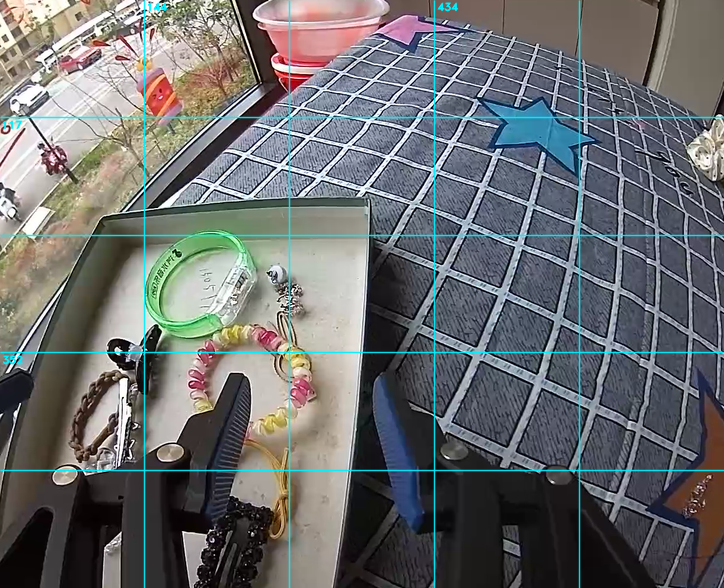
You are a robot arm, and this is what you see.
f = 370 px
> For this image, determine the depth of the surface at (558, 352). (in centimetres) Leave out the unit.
19.0
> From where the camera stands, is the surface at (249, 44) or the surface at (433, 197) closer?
surface at (433, 197)
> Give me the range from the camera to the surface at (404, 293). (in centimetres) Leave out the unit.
21.7
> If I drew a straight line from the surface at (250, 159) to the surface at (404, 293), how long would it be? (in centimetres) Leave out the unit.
18.6
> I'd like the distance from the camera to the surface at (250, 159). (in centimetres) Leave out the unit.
29.4
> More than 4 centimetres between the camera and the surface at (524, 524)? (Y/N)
Y
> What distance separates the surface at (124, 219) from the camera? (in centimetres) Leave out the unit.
22.7
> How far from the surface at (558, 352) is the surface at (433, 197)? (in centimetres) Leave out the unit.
13.8
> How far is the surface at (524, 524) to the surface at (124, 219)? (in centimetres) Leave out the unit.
29.1
